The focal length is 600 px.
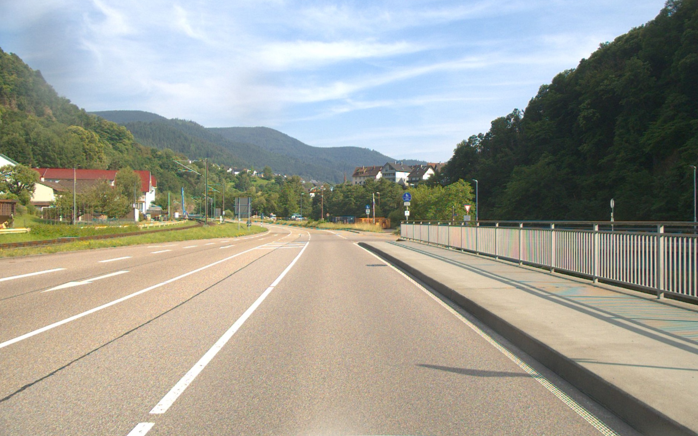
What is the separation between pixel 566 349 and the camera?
6090 millimetres

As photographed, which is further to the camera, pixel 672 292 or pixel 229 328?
pixel 672 292

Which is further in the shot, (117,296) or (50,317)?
(117,296)

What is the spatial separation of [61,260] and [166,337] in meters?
15.6

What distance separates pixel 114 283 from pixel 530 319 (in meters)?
9.84

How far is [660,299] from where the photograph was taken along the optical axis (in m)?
9.52

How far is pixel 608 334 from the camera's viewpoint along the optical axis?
22.3ft

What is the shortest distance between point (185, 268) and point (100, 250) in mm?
11265

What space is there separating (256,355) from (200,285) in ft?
24.3

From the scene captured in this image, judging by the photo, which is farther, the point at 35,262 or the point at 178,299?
the point at 35,262

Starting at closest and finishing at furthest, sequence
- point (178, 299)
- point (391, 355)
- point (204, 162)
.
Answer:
1. point (391, 355)
2. point (178, 299)
3. point (204, 162)

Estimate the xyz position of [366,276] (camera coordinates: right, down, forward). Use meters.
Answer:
(0.48, 1.51, 16.14)

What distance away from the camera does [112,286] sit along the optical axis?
13179mm

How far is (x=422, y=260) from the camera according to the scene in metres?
19.6

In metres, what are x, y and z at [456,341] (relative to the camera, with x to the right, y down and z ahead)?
(1.34, 1.46, 7.42)

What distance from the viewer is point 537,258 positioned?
15718 millimetres

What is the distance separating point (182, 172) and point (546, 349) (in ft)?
207

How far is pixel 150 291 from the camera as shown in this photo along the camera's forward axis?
12.3 m

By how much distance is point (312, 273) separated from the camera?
17.1 metres

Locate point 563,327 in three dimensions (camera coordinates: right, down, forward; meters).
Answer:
(2.63, 1.28, 7.31)

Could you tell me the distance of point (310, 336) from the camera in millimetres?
7774

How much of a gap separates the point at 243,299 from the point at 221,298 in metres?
0.42

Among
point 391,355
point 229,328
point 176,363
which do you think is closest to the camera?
point 176,363
